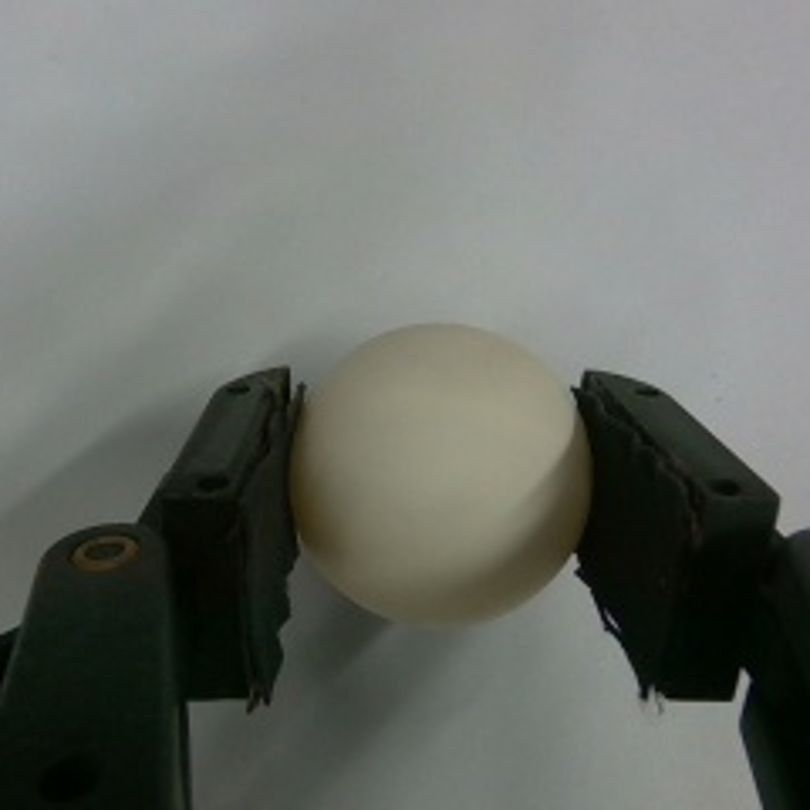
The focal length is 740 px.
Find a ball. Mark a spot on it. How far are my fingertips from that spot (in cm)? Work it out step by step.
Where the fingertips would meet: pixel (430, 454), depth: about 11.4 cm
Ball: pixel (440, 464), depth: about 7.5 cm
Forward = object depth - fingertip depth = 7.5 - 11.4 = -3.9 cm
Right of the fingertips: about -0.2 cm
Down from the fingertips: about -0.1 cm
Distance = sqrt(forward^2 + right^2 + down^2) = sqrt((-3.9)^2 + (-0.2)^2 + (-0.1)^2) = 3.9 cm
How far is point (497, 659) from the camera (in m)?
0.123
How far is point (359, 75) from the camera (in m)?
0.141
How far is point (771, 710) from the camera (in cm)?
6.4
